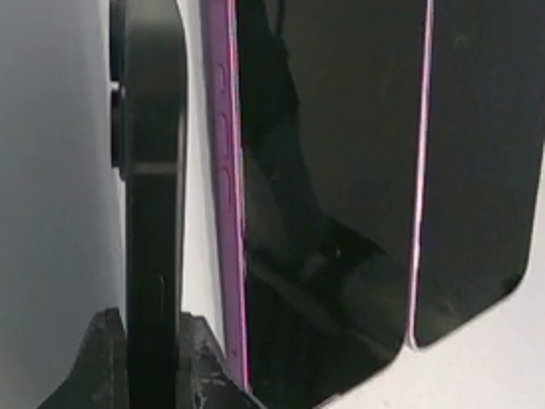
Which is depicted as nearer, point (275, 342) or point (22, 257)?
point (22, 257)

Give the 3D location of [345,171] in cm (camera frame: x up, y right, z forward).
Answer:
(0.9, 2.0, 22.3)

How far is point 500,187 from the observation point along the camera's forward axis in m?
0.283

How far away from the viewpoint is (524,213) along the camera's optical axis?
30.1 centimetres

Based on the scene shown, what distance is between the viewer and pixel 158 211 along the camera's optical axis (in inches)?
3.93

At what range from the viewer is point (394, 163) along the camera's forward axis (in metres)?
0.237

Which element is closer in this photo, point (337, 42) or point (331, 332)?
point (337, 42)

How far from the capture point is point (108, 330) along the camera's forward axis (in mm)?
130

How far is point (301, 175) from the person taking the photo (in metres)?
0.211

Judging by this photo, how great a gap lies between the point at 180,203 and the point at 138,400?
0.087ft

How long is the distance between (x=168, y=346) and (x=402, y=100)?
14.2cm

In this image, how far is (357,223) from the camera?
9.18 inches

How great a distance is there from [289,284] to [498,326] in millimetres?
142

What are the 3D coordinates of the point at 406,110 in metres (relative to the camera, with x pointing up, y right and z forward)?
(0.027, 0.038, 0.234)

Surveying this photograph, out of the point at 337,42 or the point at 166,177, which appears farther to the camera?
the point at 337,42

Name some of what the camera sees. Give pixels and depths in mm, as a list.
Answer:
- held phone (154,179): 98 mm

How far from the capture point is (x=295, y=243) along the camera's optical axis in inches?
8.53

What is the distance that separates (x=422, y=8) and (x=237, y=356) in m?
0.110
